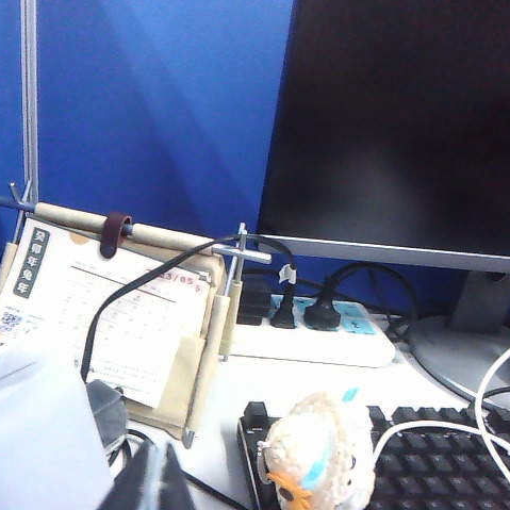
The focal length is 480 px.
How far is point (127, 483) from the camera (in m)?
0.08
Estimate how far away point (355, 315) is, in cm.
55.4
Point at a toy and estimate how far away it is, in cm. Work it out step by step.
Position in the image: (316, 450)
Edges: (261, 455), (372, 448)
Size in the image = √((372 - 261)² + (455 - 448)²) = 111 px
Actual size ≈ 6.6 cm
Depth = focal length × actual size / size in the image = 480 × 6.6 / 111 = 28.5 cm
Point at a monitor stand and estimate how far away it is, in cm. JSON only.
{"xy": [456, 349], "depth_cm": 54.4}
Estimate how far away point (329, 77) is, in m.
0.39
